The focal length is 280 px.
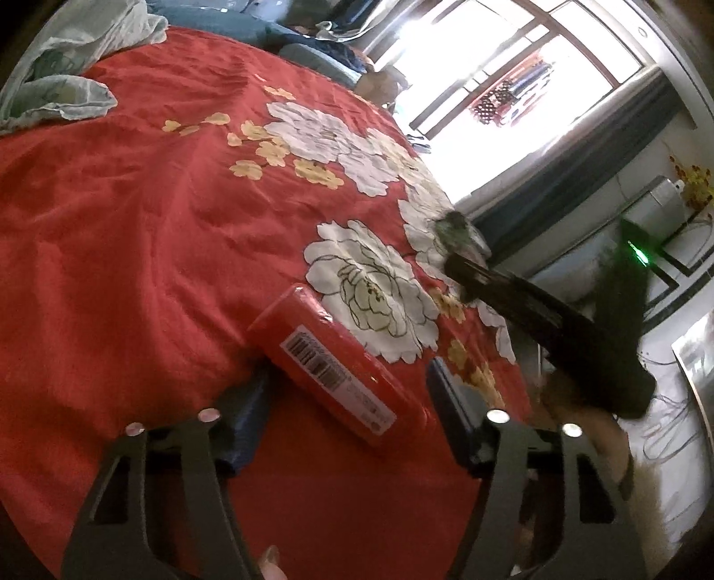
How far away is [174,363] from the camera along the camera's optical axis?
3.15 inches

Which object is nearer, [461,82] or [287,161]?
[287,161]

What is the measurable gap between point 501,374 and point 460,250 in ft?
0.437

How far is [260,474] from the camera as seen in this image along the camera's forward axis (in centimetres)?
8.2

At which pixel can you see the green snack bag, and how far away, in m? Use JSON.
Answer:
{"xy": [455, 230], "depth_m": 0.210}

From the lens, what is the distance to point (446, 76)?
5.618 feet

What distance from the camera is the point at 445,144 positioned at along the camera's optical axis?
224.6 centimetres

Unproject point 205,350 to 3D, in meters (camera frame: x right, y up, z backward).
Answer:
(-0.058, -0.022, -0.093)

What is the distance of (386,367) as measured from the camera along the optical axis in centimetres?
14.7

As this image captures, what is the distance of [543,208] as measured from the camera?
1.517 metres

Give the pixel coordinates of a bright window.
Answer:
[513, 89]

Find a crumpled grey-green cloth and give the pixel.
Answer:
(58,89)

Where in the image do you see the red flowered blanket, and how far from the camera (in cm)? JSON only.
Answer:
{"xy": [134, 246], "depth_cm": 8.5}

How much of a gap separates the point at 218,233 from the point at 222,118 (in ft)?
0.362

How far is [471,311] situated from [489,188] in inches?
71.84

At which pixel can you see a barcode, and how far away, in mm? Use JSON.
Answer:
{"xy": [326, 360], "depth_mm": 101}

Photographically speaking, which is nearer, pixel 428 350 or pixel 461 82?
pixel 428 350

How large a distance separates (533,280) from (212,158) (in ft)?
6.319

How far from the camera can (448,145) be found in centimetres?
227.2

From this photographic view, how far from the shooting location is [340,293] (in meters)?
0.154

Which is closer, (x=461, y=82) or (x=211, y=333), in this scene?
(x=211, y=333)

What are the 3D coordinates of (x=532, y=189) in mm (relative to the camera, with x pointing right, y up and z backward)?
(1214, 710, -1500)
